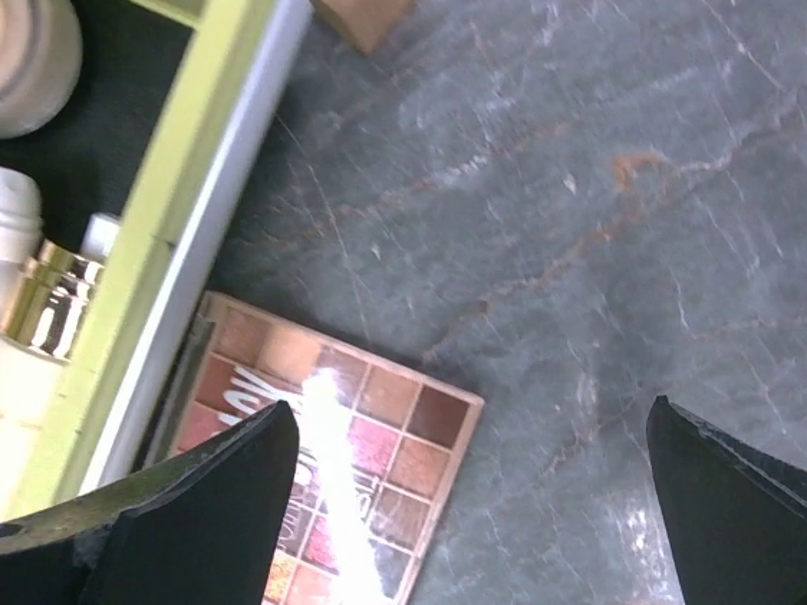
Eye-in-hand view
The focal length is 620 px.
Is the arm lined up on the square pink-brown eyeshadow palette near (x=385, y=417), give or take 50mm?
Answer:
no
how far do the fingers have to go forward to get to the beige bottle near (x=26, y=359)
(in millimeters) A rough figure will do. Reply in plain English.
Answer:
It's 30mm.
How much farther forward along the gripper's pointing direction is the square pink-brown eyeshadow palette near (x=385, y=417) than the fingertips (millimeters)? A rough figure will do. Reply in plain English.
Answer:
Around 37mm to go.
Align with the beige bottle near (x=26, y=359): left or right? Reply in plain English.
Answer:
Hmm, left.
